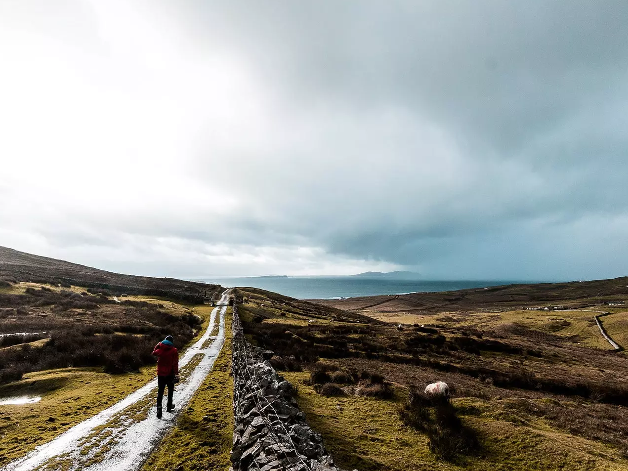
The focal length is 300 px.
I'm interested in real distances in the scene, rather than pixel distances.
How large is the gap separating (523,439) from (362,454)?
5.03m

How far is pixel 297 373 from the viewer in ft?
62.6

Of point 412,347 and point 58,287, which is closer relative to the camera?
point 412,347

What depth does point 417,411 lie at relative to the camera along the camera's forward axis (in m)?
10.9

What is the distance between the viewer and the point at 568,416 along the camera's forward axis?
1165cm

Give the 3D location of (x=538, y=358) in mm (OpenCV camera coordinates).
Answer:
(28498, 15709, 35260)

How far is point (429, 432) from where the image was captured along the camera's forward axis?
9.26 meters

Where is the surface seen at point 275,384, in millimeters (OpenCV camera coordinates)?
(-1298, 5487, 10917)

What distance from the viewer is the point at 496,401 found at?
1260 centimetres

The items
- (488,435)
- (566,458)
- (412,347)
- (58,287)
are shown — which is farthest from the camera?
(58,287)

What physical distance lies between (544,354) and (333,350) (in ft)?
101

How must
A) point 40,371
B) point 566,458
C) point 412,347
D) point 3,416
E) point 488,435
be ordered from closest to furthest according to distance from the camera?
1. point 566,458
2. point 488,435
3. point 3,416
4. point 40,371
5. point 412,347

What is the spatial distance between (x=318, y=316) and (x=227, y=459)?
51989 mm

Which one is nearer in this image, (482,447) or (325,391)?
(482,447)

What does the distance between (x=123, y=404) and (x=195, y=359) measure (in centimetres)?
858

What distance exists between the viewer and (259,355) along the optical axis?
17920 mm

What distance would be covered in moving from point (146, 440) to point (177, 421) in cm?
152

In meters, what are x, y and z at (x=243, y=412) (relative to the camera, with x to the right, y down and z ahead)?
(-2.07, 5.47, 9.27)

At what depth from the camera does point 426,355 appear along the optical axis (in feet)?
102

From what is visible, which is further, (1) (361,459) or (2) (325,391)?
(2) (325,391)

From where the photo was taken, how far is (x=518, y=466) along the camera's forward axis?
24.3 feet

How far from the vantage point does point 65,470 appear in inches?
322

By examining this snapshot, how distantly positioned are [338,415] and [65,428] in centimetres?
945
